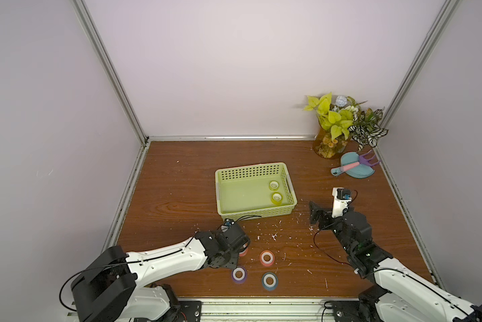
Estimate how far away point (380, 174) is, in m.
1.107
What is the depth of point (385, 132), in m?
0.954
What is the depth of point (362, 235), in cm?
61.8
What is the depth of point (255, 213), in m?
0.912
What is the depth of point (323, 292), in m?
0.799
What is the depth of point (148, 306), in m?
0.568
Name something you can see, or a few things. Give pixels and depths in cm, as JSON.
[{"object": "blue tape roll", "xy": [269, 279], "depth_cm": 81.3}, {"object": "pink purple toy rake", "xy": [362, 161], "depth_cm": 113.3}, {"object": "green leafy plant", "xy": [361, 127], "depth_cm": 91.3}, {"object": "amber vase with flowers", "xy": [327, 147], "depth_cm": 110.4}]
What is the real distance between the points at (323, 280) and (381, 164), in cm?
66.0
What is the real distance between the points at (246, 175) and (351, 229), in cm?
51.1
